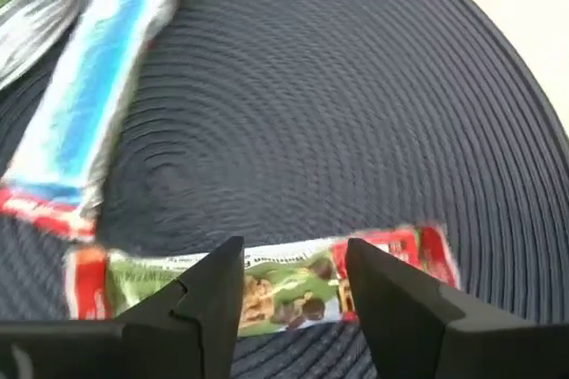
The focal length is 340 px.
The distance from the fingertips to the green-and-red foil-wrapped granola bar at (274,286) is 0.015 meters.
